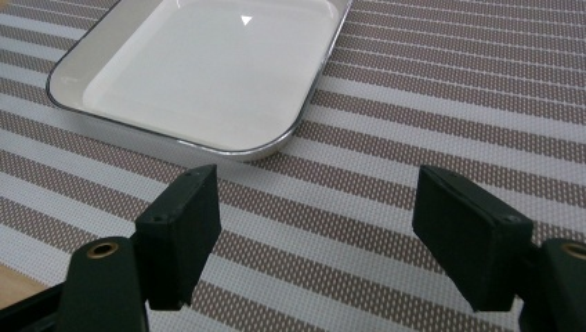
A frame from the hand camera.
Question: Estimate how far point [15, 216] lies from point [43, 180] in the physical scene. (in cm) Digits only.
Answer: 2.1

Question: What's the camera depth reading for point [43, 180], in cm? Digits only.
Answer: 15.9

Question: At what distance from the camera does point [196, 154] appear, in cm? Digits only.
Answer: 15.7

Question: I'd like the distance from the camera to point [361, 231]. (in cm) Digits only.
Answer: 12.9

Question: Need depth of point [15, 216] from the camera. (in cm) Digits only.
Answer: 15.0

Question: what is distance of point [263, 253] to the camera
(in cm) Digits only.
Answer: 12.8

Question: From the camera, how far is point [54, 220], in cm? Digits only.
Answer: 14.6

